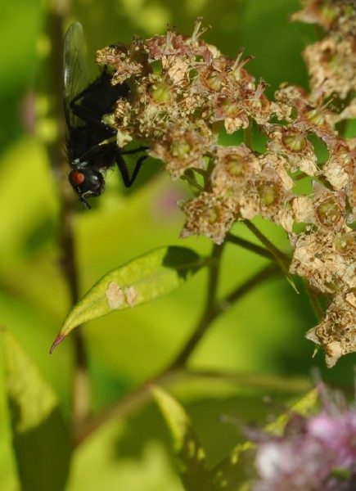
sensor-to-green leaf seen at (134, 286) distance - 7 centimetres
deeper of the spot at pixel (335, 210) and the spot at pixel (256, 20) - the spot at pixel (256, 20)
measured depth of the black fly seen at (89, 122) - 7 centimetres
